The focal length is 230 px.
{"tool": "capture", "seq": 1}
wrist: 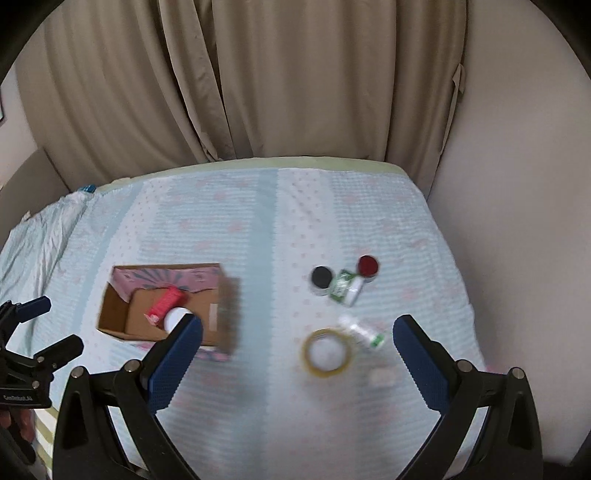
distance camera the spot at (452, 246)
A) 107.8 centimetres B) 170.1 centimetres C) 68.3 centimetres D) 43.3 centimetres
C) 68.3 centimetres
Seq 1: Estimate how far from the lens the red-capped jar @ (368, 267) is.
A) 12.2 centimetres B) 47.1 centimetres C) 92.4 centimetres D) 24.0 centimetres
B) 47.1 centimetres
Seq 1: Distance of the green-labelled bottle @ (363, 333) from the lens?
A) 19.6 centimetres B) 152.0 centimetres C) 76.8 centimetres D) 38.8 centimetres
D) 38.8 centimetres
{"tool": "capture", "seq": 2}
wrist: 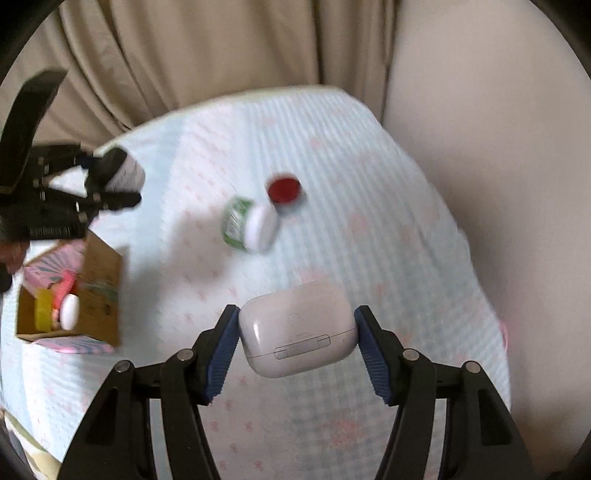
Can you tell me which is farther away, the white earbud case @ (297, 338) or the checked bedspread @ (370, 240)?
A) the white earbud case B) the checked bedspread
B) the checked bedspread
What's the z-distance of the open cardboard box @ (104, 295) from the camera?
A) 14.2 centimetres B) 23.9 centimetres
B) 23.9 centimetres
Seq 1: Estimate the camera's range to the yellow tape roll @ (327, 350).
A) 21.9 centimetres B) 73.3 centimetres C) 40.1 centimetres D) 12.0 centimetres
C) 40.1 centimetres
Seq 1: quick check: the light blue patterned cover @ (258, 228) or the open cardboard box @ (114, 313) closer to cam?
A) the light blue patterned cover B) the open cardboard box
B) the open cardboard box
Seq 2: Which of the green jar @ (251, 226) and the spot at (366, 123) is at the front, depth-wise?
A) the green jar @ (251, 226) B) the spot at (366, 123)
A) the green jar @ (251, 226)
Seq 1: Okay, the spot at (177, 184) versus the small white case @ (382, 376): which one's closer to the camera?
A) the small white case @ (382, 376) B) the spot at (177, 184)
A) the small white case @ (382, 376)
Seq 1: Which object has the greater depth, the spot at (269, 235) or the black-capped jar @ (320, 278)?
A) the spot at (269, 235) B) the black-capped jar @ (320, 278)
A) the spot at (269, 235)
